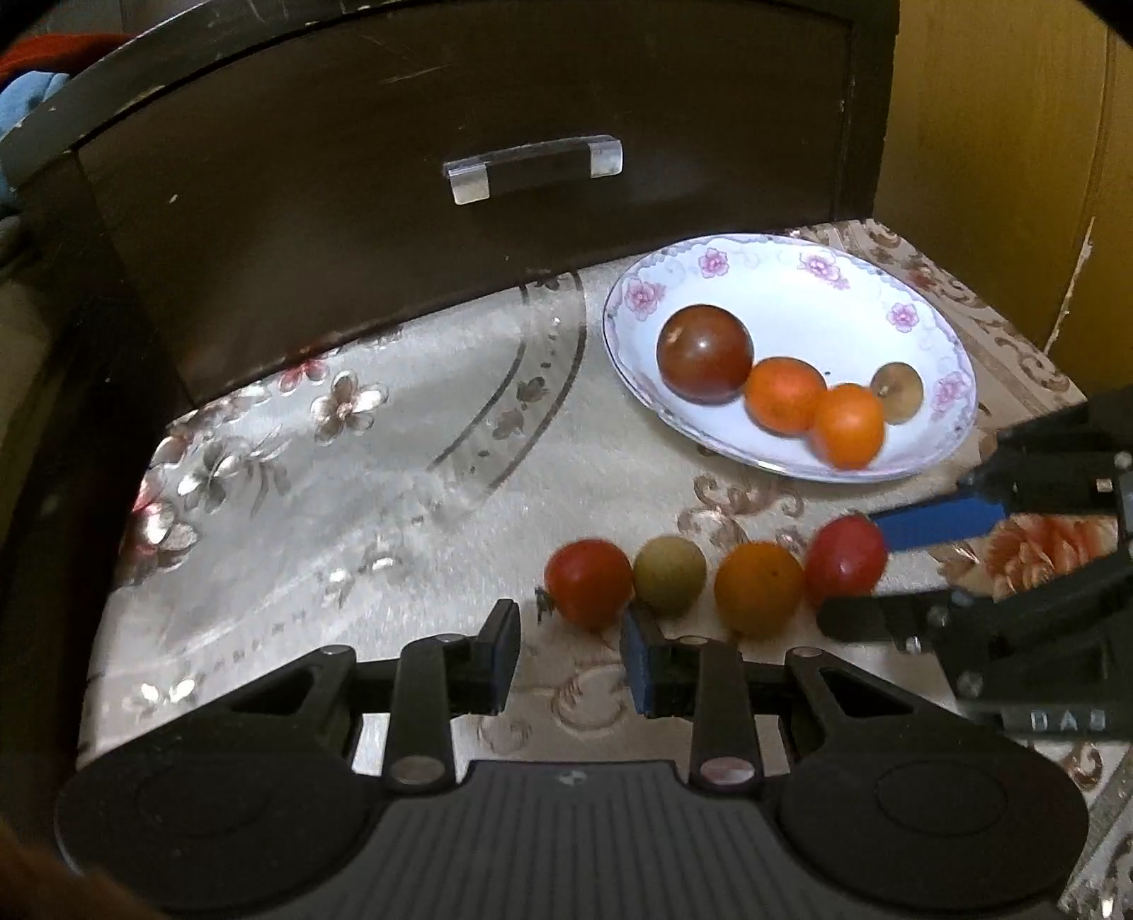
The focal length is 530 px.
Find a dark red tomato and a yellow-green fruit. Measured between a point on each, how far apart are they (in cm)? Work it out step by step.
Dark red tomato: pixel (588, 576), depth ≈ 16.0 cm
Yellow-green fruit: pixel (670, 570), depth ≈ 16.5 cm
Offset across the image ≈ 2.7 cm
Depth offset = 16.5 − 16.0 = 0.5 cm
Straight-line distance = √(offset across the image² + depth offset²) = √(2.7² + 0.5²) = 2.7 cm
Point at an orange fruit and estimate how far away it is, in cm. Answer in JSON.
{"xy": [784, 388], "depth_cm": 19.1}
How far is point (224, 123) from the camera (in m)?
0.16
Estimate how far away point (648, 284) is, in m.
0.25
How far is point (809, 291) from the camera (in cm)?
26.1
